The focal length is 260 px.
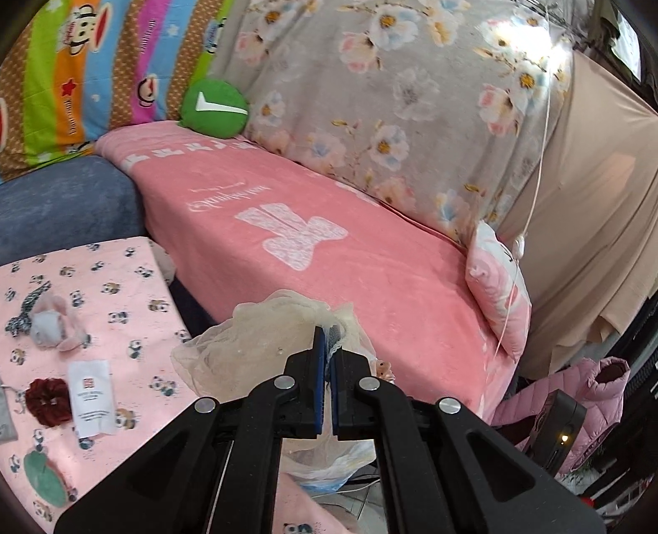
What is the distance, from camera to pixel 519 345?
2.059 ft

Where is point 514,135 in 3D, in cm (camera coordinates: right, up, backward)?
(66.6, 47.0, -65.5)

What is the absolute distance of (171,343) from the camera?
1.026ft

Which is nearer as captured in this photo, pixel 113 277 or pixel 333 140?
pixel 113 277

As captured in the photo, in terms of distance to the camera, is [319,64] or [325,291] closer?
[325,291]

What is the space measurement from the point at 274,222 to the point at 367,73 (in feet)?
2.35

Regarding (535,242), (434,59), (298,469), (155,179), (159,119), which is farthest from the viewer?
(159,119)

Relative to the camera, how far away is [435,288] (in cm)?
65.1

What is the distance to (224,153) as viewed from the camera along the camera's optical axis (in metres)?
0.88

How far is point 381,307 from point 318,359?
0.44 metres

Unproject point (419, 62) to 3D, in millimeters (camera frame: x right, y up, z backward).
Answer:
(338, 759, -684)

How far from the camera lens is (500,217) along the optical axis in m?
0.81

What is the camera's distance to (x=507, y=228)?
2.642 feet

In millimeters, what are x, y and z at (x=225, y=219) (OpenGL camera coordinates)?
(-230, 106, -533)

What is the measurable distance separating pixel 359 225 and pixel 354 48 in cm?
73.6

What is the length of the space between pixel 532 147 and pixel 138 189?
133.5cm

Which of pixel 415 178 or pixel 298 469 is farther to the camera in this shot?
pixel 415 178

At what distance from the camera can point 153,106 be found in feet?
2.50

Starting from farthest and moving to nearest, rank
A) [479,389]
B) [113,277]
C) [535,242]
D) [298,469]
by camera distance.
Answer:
[535,242] > [479,389] > [113,277] > [298,469]

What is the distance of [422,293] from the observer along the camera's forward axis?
613 mm

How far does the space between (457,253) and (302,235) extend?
0.65m

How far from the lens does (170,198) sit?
1.765 feet

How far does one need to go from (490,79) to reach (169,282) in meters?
1.26
